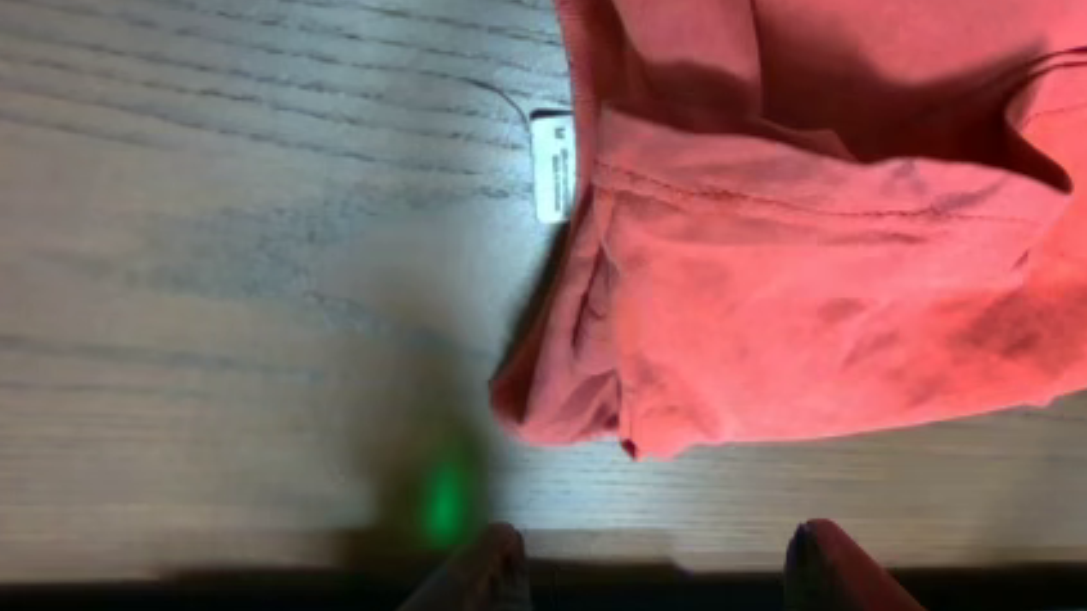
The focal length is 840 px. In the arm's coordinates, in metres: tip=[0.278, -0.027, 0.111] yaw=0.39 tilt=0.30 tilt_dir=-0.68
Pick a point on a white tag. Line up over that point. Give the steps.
White tag: at (553, 124)
Spot straight below the gripper: (580, 84)
Offset right in the picture: about -0.006 m
Offset up in the picture: about -0.018 m
Picture right, in the arm's axes = (cos(yaw), sin(yaw)) = (cos(0.39), sin(0.39)) = (0.925, 0.380)
Picture up, in the arm's axes = (-sin(yaw), cos(yaw)) = (-0.380, 0.925)
Move = offset right * picture right + offset up * picture up = -0.006 * (0.925, 0.380) + (-0.018) * (-0.380, 0.925) = (0.001, -0.019) m
New position = tip + move = (0.278, -0.027) + (0.001, -0.019) = (0.279, -0.046) m
Length of the move = sqrt(0.001^2 + (-0.019)^2) = 0.019 m
Lined up before moving (within 0.02 m)? 0.019 < 0.02, so yes
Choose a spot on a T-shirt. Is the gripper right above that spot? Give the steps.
T-shirt: at (1026, 86)
Spot straight below the gripper: (580, 84)
Offset right in the picture: about 0.102 m
Offset up in the picture: about -0.005 m
Picture right, in the arm's axes = (cos(yaw), sin(yaw)) = (cos(0.39), sin(0.39)) = (0.925, 0.380)
Picture up, in the arm's axes = (-sin(yaw), cos(yaw)) = (-0.380, 0.925)
Move = offset right * picture right + offset up * picture up = 0.102 * (0.925, 0.380) + (-0.005) * (-0.380, 0.925) = (0.096, 0.034) m
New position = tip + move = (0.278, -0.027) + (0.096, 0.034) = (0.374, 0.007) m
Length of the move = sqrt(0.096^2 + 0.034^2) = 0.102 m
Lined up (within 0.02 m)? 0.102 >= 0.02, so no
